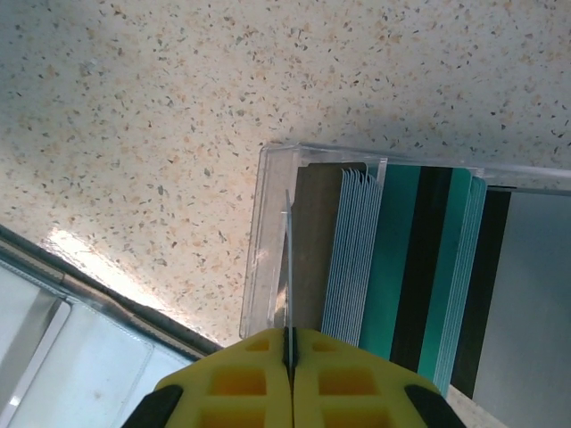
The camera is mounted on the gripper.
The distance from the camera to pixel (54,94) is 18 centimeters.
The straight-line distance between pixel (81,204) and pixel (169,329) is 8 centimeters.
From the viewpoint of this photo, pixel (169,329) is 19 centimeters away.
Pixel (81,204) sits 19 centimeters from the camera.
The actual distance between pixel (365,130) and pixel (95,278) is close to 16 centimeters.
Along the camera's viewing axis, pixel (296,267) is 14 centimeters out.
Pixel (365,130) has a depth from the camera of 18 centimeters.
